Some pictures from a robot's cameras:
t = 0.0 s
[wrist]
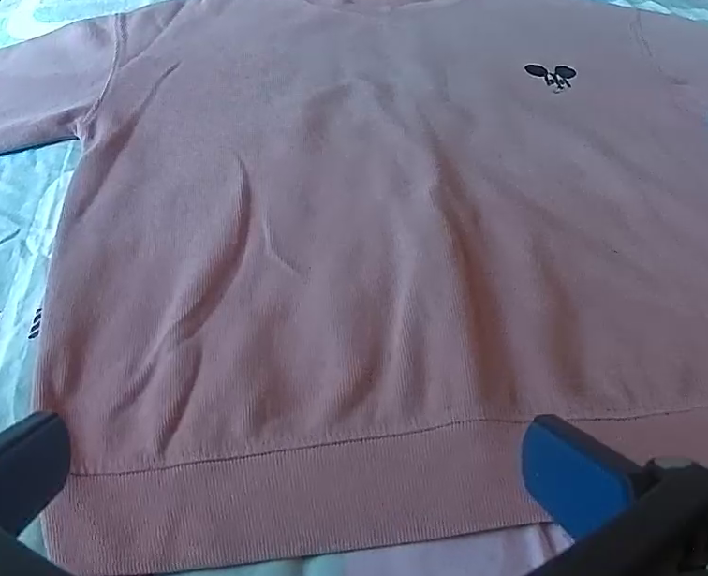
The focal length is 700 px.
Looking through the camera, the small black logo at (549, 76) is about fifty-six centimetres away.
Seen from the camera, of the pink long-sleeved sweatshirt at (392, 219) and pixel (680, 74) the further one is pixel (680, 74).
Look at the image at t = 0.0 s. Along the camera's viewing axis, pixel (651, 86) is fifty-six centimetres out.
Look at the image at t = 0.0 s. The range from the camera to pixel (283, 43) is fifty-eight centimetres.
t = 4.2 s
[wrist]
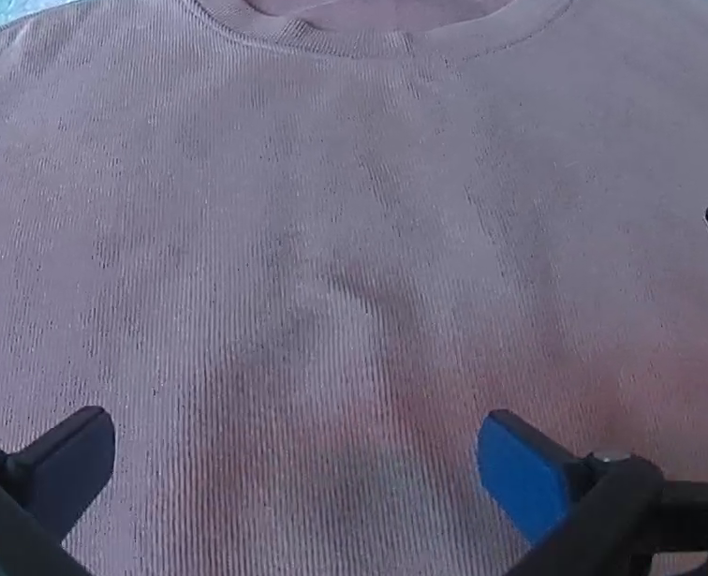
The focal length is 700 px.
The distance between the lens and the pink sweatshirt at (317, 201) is twenty-four centimetres.
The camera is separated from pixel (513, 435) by thirteen centimetres.
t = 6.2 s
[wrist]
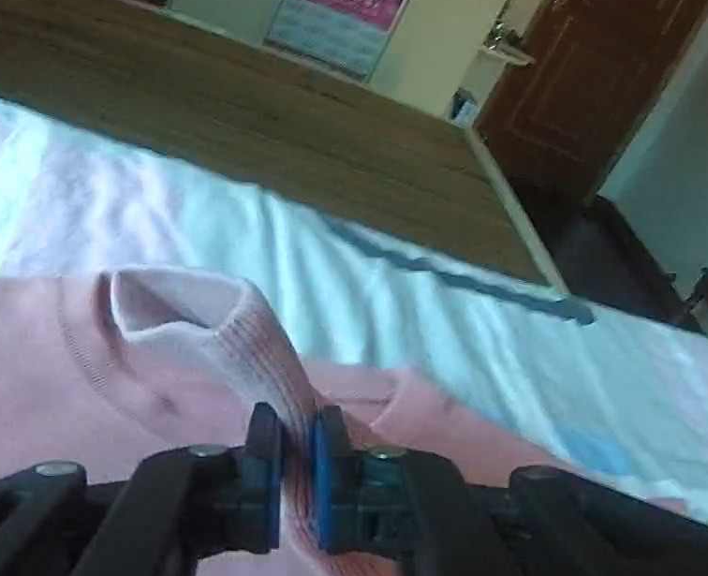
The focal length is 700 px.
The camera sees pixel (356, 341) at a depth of forty centimetres.
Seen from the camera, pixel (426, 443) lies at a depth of thirty-six centimetres.
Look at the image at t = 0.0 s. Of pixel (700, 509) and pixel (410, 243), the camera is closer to pixel (700, 509).
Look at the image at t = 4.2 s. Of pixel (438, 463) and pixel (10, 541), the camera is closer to pixel (10, 541).
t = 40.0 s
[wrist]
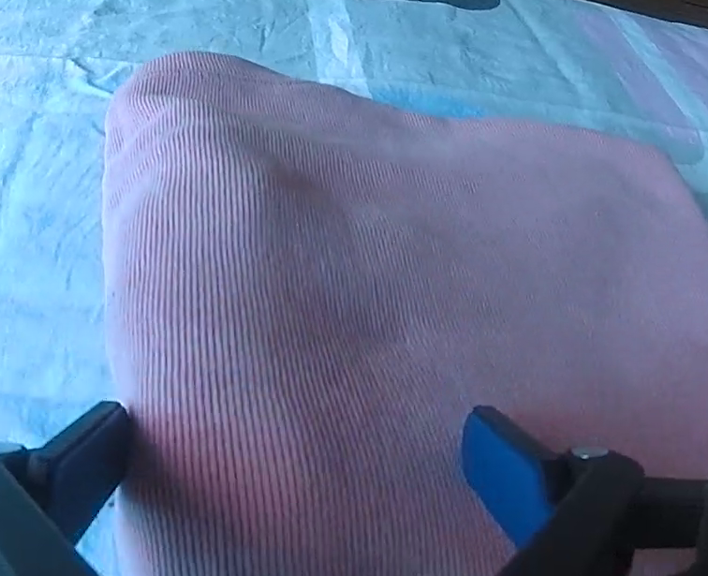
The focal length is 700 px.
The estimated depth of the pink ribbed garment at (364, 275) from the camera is eighteen centimetres.
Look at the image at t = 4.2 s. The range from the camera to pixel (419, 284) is twenty-two centimetres.
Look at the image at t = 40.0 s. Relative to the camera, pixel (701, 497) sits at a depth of nine centimetres.
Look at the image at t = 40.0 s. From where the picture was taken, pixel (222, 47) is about thirty-six centimetres away.
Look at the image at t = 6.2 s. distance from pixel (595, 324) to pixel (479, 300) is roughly thirteen centimetres
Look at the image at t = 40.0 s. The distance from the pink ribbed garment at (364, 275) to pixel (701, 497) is eleven centimetres.
